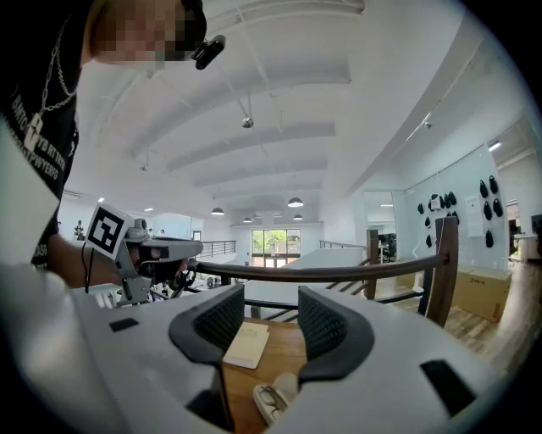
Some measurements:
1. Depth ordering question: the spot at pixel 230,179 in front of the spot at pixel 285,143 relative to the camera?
No
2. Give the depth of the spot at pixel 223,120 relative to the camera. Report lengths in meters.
2.3
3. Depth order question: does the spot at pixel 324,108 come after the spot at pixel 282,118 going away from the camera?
No
